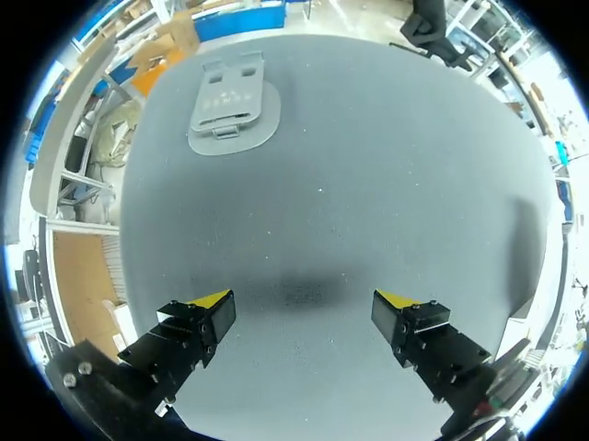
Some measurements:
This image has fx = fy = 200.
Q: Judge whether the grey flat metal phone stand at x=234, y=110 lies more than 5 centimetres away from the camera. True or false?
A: true
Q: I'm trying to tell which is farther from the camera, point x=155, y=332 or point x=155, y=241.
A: point x=155, y=241
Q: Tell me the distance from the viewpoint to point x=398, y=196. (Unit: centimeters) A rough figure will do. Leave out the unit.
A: 14
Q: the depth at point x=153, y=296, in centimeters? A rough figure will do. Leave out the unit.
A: 13
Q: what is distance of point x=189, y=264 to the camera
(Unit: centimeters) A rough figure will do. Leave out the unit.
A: 13
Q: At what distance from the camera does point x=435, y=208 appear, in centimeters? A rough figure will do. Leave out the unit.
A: 15
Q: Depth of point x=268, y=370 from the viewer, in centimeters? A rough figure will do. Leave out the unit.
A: 13
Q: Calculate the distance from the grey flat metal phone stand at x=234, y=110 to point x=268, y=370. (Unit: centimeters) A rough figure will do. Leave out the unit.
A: 21
